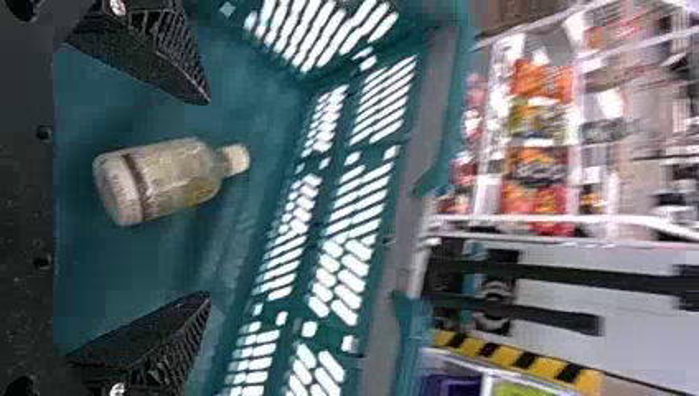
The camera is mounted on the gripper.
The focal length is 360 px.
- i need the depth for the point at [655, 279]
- 910 mm.
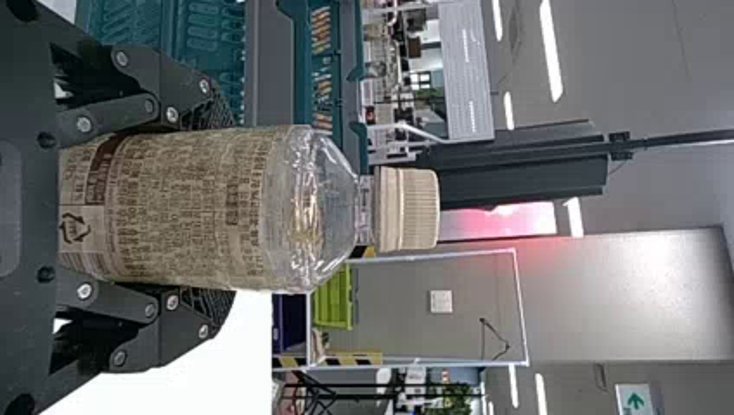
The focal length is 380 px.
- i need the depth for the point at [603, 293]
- 2087 mm.
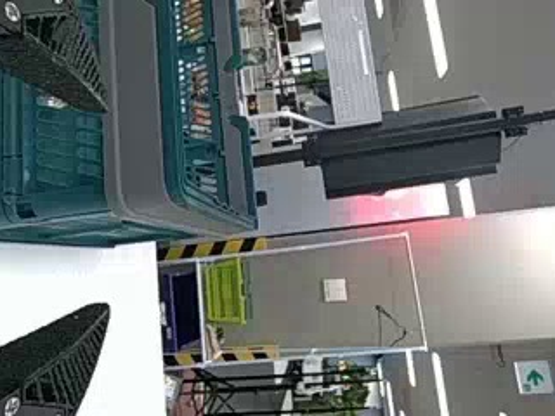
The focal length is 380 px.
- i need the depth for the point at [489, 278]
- 2120 mm.
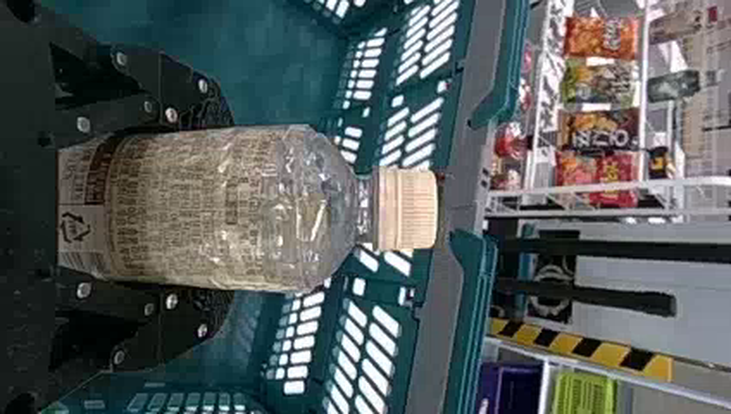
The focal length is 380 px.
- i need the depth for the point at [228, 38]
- 379 mm.
